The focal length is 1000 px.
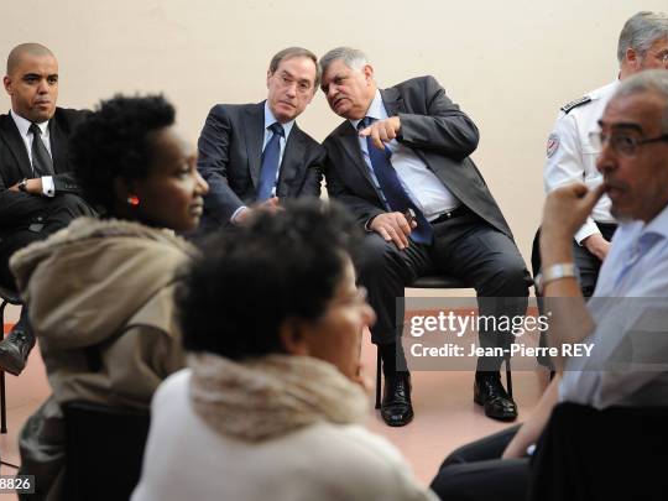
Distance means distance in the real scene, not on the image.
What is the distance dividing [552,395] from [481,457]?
0.20m

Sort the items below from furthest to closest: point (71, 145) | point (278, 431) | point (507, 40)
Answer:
point (507, 40) > point (71, 145) > point (278, 431)

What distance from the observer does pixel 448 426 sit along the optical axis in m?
3.89

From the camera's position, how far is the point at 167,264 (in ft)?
5.93

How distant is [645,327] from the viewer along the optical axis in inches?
72.3

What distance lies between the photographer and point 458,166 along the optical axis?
4335mm

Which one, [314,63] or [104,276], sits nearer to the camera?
[104,276]

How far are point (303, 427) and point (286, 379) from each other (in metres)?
0.06

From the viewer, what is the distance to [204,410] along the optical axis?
1.24 m

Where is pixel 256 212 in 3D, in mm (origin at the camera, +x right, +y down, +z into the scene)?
(-105, -52, 1355)

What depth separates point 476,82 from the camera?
5.77 metres

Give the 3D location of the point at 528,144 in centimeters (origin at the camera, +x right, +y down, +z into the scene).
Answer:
(114, -62, 584)

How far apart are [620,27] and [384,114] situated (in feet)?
6.96

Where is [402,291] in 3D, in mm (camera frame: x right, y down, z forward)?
(284, 169, 4131)

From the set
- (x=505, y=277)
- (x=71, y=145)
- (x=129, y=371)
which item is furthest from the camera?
(x=505, y=277)

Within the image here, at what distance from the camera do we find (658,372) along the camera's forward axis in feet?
5.99

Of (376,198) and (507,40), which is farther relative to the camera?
(507,40)

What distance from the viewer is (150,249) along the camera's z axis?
1.82 metres

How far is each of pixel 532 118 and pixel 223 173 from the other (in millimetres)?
2248

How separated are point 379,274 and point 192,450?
2.83m

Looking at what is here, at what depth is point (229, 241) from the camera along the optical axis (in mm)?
1272

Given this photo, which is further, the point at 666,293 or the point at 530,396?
the point at 530,396

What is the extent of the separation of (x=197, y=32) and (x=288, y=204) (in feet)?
14.4
